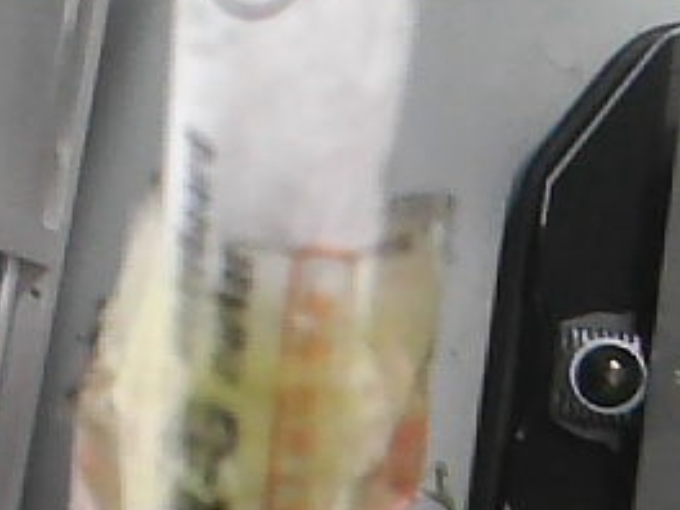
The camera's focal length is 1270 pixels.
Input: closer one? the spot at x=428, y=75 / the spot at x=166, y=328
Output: spot at x=166, y=328
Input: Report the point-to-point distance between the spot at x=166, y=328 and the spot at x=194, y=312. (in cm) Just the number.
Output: 0.3
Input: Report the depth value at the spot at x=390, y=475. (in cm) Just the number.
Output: 8.4
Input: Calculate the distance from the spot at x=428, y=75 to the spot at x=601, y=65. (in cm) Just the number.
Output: 13.7
